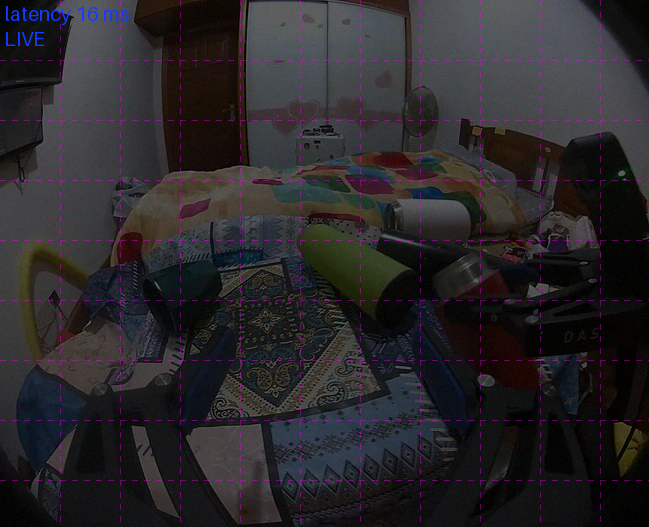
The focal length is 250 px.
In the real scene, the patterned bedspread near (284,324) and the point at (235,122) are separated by two hundred sixty-four centimetres, point to point.
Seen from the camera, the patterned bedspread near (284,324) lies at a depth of twenty-six centimetres.
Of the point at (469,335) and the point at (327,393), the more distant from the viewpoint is the point at (327,393).
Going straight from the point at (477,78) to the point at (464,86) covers fifteen centimetres.
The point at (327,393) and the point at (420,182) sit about ninety centimetres from each other.
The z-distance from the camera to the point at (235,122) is two hundred twenty-one centimetres.
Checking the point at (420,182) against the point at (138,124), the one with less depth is the point at (420,182).
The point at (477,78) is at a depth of one hundred twelve centimetres.
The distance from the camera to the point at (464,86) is one hundred twenty-seven centimetres.
